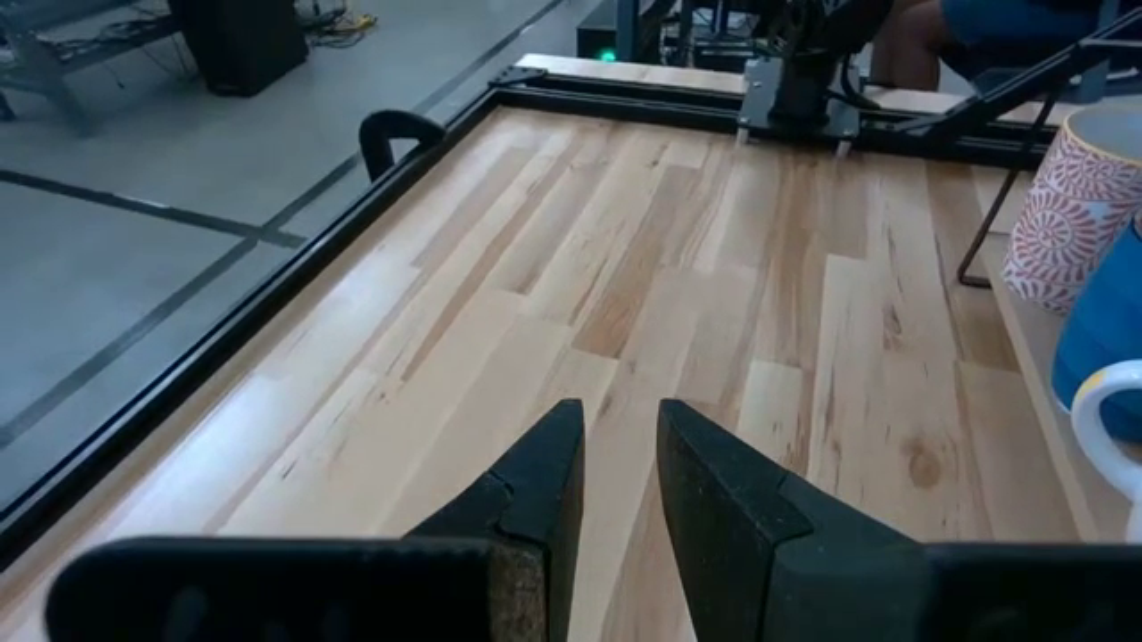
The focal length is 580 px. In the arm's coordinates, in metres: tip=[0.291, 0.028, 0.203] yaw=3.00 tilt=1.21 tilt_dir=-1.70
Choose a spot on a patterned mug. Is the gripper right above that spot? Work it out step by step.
Patterned mug: at (1084, 197)
Going straight down, the gripper lands: below the image
Gap right in the image ≈ 0.274 m
Gap up in the image ≈ 0.221 m
Image right, in the arm's axes = (cos(yaw), sin(yaw)) = (cos(3.00), sin(3.00)) = (-0.990, 0.141)
Image up, in the arm's axes = (-sin(yaw), cos(yaw)) = (-0.141, -0.990)
Move = gap right × image right + gap up × image up = 0.274 × (-0.990, 0.141) + 0.221 × (-0.141, -0.990) = (-0.302, -0.180) m
Goal = tip + move = (0.291, 0.028) + (-0.302, -0.180) = (-0.011, -0.152) m
Length of the move = √((-0.302)² + (-0.180)²) = 0.352 m
Lined up (within 0.02 m)? 0.352 ≥ 0.02, so no
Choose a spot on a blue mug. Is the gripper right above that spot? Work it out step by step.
Blue mug: at (1100, 341)
Going straight down, the gripper lands: below the image
Gap right in the image ≈ 0.251 m
Gap up in the image ≈ 0.145 m
Image right, in the arm's axes = (cos(yaw), sin(yaw)) = (cos(3.00), sin(3.00)) = (-0.990, 0.141)
Image up, in the arm's axes = (-sin(yaw), cos(yaw)) = (-0.141, -0.990)
Move = gap right × image right + gap up × image up = 0.251 × (-0.990, 0.141) + 0.145 × (-0.141, -0.990) = (-0.269, -0.108) m
Goal = tip + move = (0.291, 0.028) + (-0.269, -0.108) = (0.022, -0.080) m
Length of the move = √((-0.269)² + (-0.108)²) = 0.290 m
Lined up (within 0.02 m)? 0.290 ≥ 0.02, so no
